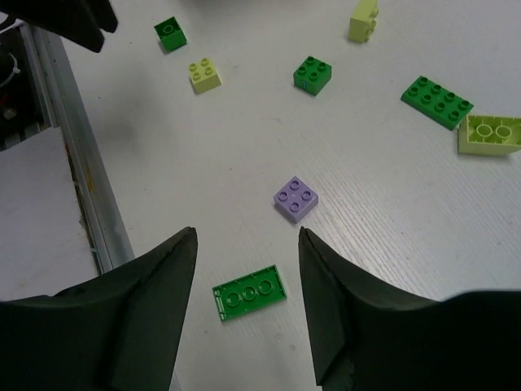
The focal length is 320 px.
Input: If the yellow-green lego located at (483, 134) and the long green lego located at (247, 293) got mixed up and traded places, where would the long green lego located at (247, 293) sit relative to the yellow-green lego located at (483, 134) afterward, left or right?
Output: right
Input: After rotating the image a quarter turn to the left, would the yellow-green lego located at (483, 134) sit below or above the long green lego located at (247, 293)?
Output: above
